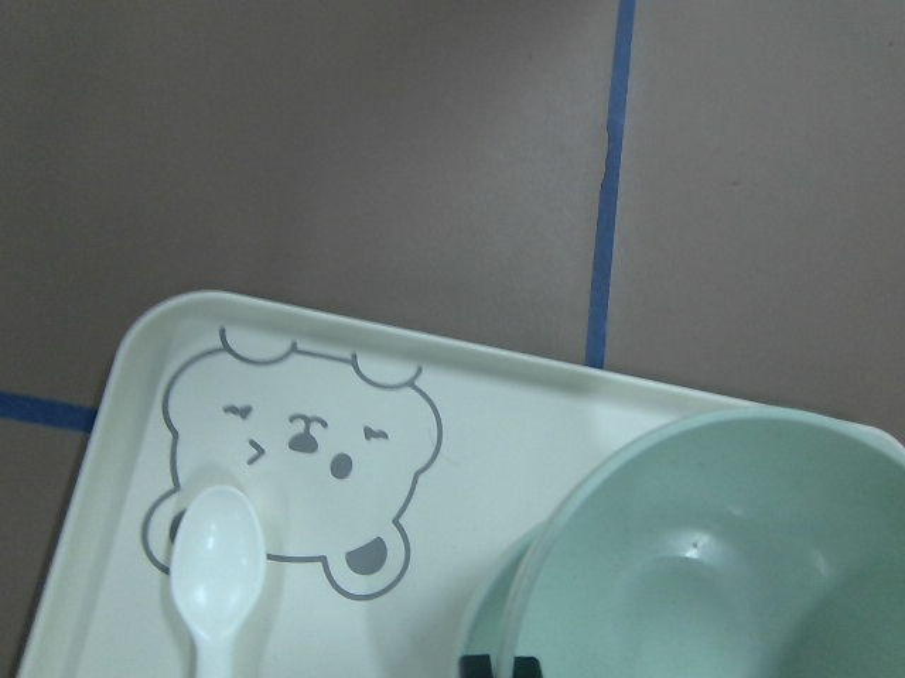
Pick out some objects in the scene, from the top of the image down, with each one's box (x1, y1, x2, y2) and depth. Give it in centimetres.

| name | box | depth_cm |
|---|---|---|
| white bear tray | [20, 292, 741, 678] | 27.4 |
| white plastic spoon | [170, 486, 266, 678] | 25.1 |

